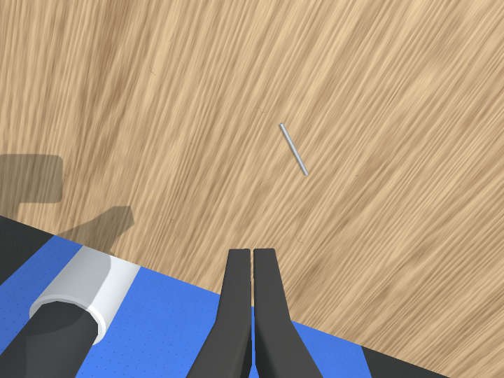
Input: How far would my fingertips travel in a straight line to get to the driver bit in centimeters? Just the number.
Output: 18.7
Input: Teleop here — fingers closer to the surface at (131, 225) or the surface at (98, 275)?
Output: surface at (131, 225)
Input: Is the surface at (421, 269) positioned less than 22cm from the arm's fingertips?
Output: No
